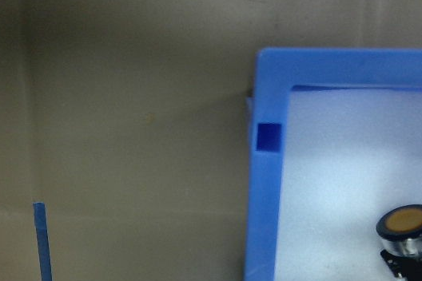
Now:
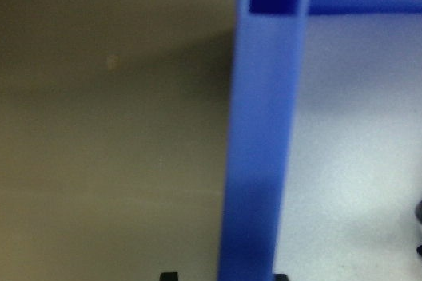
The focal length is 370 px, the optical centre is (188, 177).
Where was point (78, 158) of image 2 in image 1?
[123, 190]
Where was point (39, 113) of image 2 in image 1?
[92, 157]
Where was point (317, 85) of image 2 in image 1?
[304, 135]
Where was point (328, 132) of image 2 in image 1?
[312, 170]
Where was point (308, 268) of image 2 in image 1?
[302, 269]
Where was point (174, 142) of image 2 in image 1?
[197, 177]
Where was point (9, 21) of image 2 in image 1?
[68, 89]
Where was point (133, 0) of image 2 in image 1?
[164, 73]
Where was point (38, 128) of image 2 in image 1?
[92, 169]
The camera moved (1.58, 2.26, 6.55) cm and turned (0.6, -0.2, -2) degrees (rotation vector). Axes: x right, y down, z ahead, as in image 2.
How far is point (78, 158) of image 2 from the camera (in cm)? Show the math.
In image 1: (123, 190)
Lens distortion: small
With the camera's turn undone = (123, 190) rotated by (-0.6, 0.2, 2) degrees = (124, 192)
Shift in x = 124 - 78 = 46 px
Pixels from centre = 124 - 188 = -64 px
Depth = (focal length · move right - pixels from centre · move ahead) / shift = (370 · 1.58 - (-64) · 6.55) / 46 = (584.6 - (-419.2)) / 46 = 1003.8 / 46 = 21.8 cm
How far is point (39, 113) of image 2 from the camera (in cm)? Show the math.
In image 1: (92, 157)
Lens distortion: small
With the camera's turn undone = (92, 157) rotated by (-0.6, 0.2, 2) degrees = (94, 158)
Shift in x = 94 - 39 = 55 px
Pixels from centre = 94 - 188 = -94 px
Depth = (focal length · move right - pixels from centre · move ahead) / shift = (370 · 1.58 - (-94) · 6.55) / 55 = (584.6 - (-615.7)) / 55 = 1200.3 / 55 = 21.8 cm
